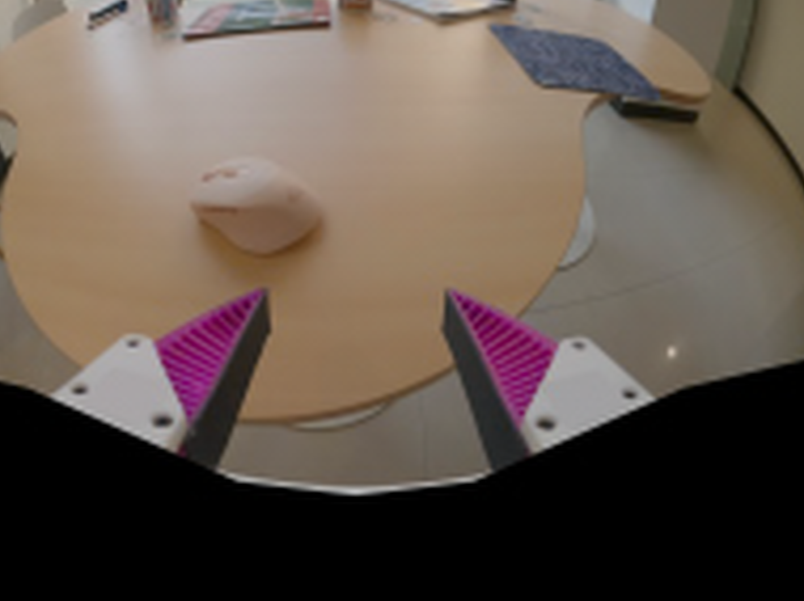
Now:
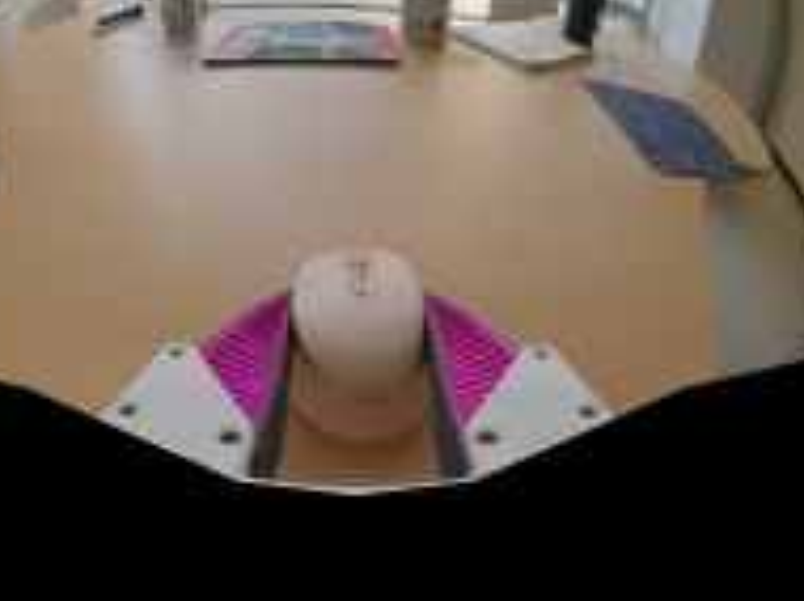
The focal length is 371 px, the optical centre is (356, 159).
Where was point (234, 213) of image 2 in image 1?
[206, 122]
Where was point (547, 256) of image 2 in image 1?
[410, 132]
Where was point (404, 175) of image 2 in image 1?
[317, 92]
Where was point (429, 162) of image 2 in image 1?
[336, 84]
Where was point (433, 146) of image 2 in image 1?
[342, 75]
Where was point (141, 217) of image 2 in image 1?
[146, 132]
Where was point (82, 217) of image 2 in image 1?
[105, 140]
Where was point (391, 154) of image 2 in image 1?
[311, 82]
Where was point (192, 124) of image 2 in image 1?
[177, 78]
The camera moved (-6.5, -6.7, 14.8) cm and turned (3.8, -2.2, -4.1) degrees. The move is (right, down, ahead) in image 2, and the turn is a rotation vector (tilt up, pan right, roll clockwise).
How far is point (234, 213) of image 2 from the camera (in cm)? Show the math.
Same point in image 1: (206, 122)
Lens distortion: too large to triangulate
Estimated depth ≈ 26.0 cm
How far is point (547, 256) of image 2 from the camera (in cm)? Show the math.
Same point in image 1: (410, 132)
Lens distortion: too large to triangulate
Estimated depth ≈ 23.4 cm
